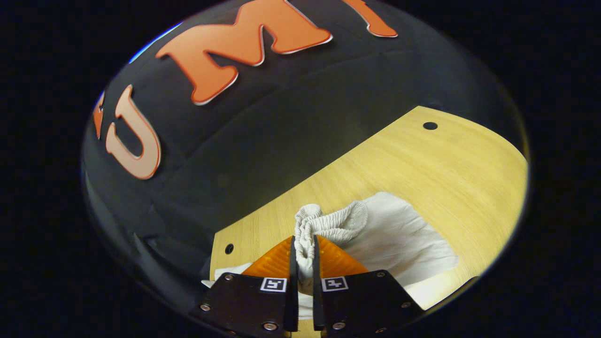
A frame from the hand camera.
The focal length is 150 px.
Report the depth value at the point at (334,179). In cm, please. 41.1 centimetres.
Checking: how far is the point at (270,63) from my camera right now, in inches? 10.5 inches.
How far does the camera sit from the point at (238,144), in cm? 35.8 centimetres.
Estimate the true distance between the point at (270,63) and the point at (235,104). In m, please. 0.146 metres.
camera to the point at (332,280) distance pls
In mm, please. 62 millimetres.
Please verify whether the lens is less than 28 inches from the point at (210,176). Yes.
